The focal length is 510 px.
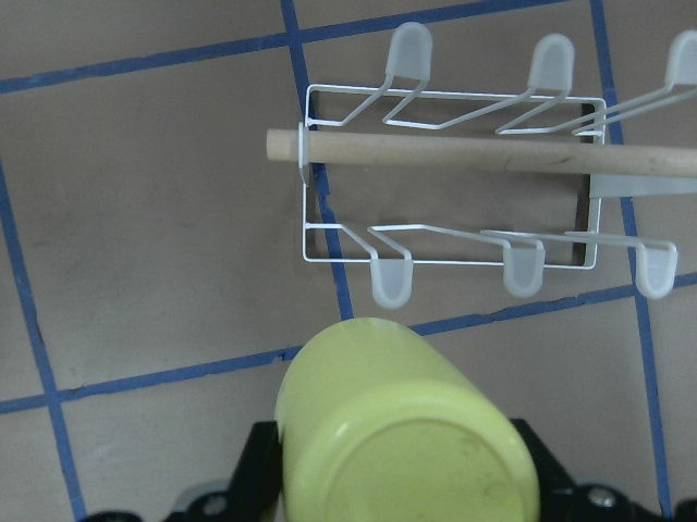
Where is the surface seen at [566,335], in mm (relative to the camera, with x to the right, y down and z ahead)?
(176, 61, 413)

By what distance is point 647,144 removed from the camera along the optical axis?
400 millimetres

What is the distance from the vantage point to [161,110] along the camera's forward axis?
0.381m

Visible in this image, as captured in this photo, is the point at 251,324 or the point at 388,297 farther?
the point at 251,324

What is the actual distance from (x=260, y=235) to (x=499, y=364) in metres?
0.219

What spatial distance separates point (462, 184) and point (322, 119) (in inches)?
4.71

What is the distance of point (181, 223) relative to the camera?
38.9cm

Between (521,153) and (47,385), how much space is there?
385mm

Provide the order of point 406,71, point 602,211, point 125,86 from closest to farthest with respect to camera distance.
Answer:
point 406,71, point 125,86, point 602,211

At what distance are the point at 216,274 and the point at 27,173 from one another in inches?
6.25

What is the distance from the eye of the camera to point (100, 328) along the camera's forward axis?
393mm

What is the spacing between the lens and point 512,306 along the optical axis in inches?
16.10

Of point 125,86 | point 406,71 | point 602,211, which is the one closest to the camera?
point 406,71

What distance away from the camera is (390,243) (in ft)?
1.297

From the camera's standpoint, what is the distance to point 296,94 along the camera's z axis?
0.385 meters

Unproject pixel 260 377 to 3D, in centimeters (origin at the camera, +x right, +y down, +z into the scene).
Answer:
(-7.2, 9.3, 40.3)

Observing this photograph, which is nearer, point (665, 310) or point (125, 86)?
point (125, 86)

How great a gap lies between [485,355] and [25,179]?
1.251ft

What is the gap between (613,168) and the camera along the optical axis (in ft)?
0.741

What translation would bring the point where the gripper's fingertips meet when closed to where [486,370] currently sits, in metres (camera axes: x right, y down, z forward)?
(0.099, 0.032, 0.253)

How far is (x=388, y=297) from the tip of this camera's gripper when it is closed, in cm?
9.1

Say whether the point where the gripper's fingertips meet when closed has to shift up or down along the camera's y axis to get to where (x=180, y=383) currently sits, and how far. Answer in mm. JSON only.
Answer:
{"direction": "down", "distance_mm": 39}

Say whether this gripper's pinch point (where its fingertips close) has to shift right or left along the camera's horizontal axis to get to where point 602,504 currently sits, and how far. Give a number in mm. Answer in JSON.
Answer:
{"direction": "right", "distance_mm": 40}

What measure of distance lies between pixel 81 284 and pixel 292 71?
0.230 m

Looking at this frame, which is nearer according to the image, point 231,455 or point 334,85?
point 334,85

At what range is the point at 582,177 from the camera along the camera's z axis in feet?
1.316

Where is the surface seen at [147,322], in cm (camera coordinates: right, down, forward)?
(-15.8, 4.8, 39.4)
